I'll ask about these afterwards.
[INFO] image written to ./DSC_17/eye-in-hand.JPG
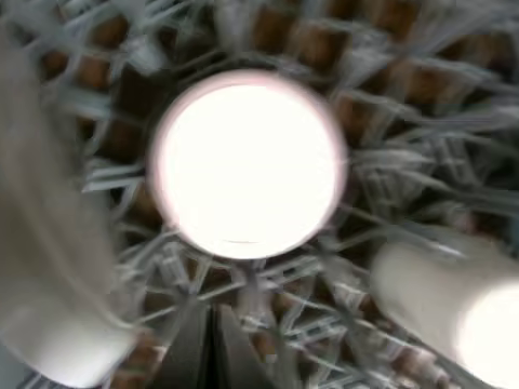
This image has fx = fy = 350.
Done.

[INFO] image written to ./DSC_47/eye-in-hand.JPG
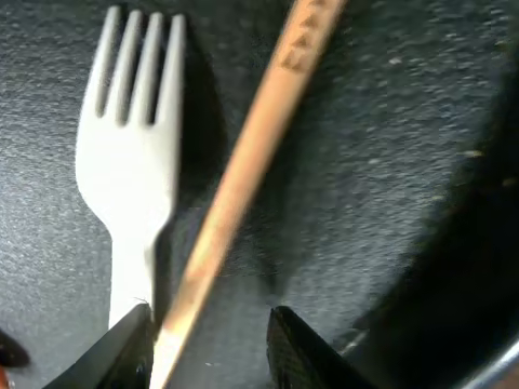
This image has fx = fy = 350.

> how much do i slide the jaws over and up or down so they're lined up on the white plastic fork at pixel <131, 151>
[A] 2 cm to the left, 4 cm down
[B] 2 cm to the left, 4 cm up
[B]
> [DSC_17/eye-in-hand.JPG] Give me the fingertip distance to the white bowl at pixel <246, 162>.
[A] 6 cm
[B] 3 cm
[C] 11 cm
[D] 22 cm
[C]
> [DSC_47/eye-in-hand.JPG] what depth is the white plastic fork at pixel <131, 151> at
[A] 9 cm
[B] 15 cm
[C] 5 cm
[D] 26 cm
[A]
